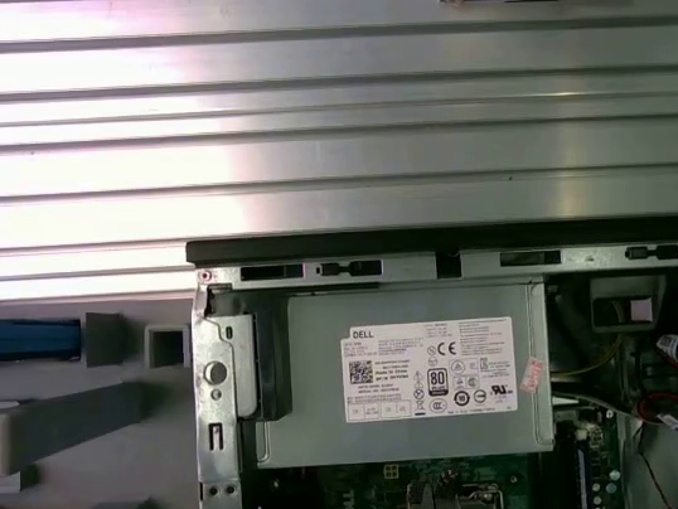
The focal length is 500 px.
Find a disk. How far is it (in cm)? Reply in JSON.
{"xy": [38, 338], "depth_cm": 29.4}
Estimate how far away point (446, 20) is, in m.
0.388
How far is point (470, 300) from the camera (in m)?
0.225
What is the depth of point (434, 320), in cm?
22.4
